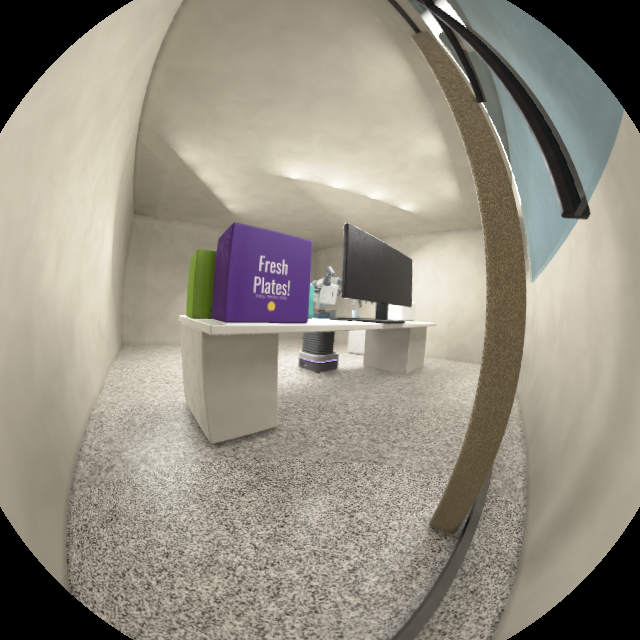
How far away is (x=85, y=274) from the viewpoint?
1007 millimetres

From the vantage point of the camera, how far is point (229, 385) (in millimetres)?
1166

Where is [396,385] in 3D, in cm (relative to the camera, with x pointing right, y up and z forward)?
(91.5, -78.4, 248.9)

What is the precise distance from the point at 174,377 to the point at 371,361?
2717mm

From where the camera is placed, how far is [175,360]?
286.3 cm

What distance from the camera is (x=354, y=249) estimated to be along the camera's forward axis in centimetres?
175.8

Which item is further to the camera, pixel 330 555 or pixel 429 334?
pixel 429 334

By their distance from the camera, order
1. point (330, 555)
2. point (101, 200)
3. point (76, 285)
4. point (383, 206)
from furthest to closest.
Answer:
point (383, 206) > point (101, 200) > point (76, 285) > point (330, 555)

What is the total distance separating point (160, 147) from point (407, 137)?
278.4cm

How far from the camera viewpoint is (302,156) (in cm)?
218.2

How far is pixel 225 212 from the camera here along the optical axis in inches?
148.16

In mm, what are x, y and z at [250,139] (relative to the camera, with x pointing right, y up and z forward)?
(-762, 1979, 1804)

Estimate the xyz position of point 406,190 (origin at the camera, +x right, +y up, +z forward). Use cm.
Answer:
(127.8, 191.3, 274.7)

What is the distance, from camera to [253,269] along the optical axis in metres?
1.169

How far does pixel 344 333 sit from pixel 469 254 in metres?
3.660

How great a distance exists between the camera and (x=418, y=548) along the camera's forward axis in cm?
44.6

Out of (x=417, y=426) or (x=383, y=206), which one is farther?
(x=383, y=206)

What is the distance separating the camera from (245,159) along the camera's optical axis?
2.177 meters

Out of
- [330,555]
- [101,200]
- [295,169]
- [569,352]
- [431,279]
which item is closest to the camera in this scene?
[330,555]

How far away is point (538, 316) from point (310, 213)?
3917 mm

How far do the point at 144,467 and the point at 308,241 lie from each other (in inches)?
65.39

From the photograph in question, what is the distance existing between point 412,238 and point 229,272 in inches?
178.89

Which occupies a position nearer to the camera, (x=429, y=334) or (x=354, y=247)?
(x=354, y=247)
